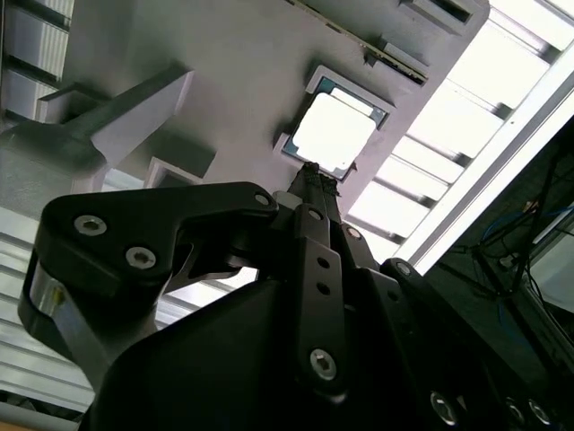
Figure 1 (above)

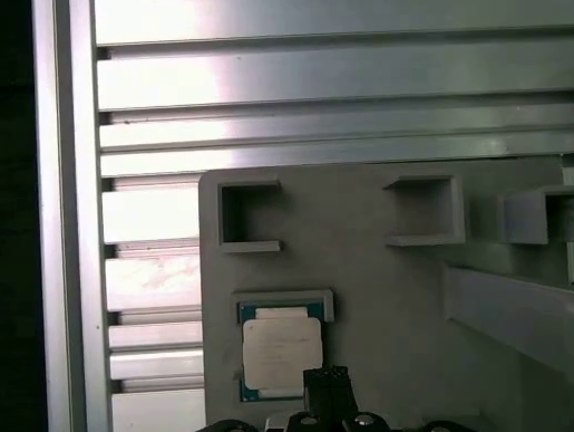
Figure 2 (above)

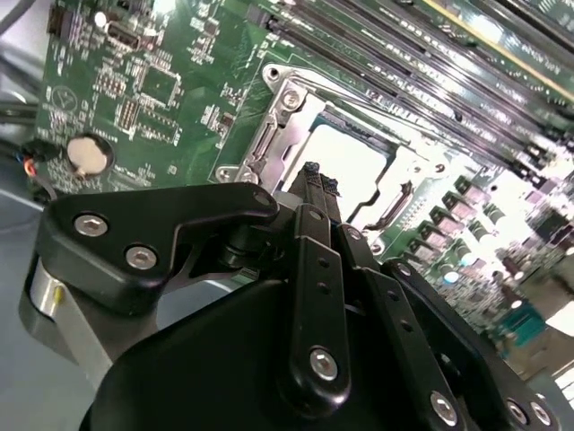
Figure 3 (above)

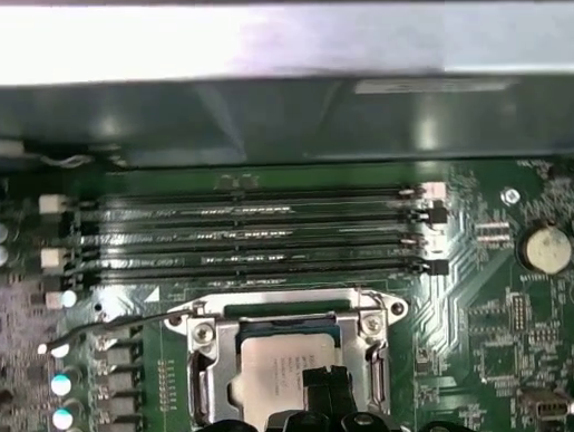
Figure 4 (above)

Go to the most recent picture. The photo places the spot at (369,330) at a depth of 182 mm.
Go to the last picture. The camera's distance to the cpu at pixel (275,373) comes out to 179 mm.
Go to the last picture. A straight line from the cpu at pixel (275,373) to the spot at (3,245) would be 122 mm long.
